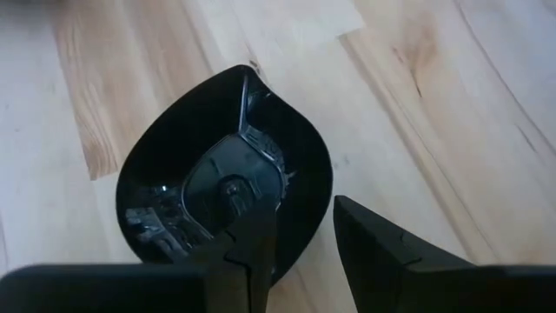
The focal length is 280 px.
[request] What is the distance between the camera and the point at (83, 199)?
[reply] Depth: 14.2 centimeters.
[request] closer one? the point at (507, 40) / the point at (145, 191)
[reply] The point at (145, 191) is the nearer one.
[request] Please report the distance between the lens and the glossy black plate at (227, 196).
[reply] I'd say 13.2 centimeters.
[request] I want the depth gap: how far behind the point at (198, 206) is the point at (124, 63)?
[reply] by 3.5 centimeters
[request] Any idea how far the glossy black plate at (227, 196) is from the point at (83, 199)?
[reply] Around 7.5 centimeters.
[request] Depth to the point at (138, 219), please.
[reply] Roughly 11.4 centimeters.
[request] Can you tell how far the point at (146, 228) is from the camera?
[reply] I'd say 11.4 centimeters.
